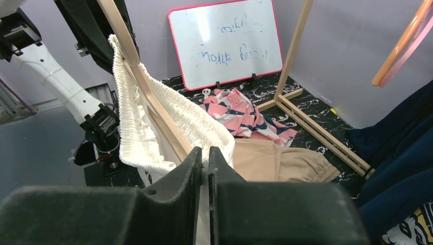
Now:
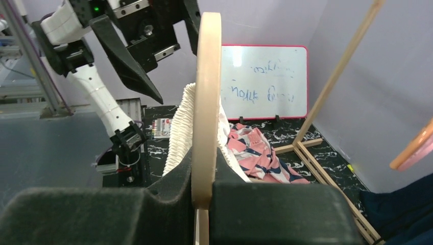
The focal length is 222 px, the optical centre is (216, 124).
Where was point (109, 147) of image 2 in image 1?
[83, 139]
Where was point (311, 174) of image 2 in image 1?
[297, 124]
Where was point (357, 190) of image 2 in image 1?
[343, 130]
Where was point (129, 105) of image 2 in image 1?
[97, 93]
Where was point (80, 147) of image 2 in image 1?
[52, 144]
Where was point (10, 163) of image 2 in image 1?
out of view
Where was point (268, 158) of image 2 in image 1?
[252, 116]
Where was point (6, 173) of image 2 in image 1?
out of view
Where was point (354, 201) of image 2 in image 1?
[342, 140]
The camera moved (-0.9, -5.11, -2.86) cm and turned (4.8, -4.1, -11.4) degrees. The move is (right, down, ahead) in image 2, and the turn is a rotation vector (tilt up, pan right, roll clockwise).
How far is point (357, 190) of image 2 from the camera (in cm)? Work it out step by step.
Same point in image 1: (343, 130)
Lens distortion: small
With the camera's turn undone = (343, 130) rotated by (-4.8, 4.1, 11.4) degrees = (361, 177)
Parallax in y = 177 - 190 = -13 px
Pixels from centre = 177 - 124 = 53 px
Depth = (focal length × move down - pixels from centre × move ahead) / parallax = (222 × (-5.11) - 53 × (-2.86)) / (-13) = (-1134.42 - (-151.58)) / (-13) = -982.84 / (-13) = 75.6 cm
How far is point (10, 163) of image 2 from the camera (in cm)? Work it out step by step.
Same point in image 1: out of view, so can't triangulate
Depth by eye ≈ 65.5 cm
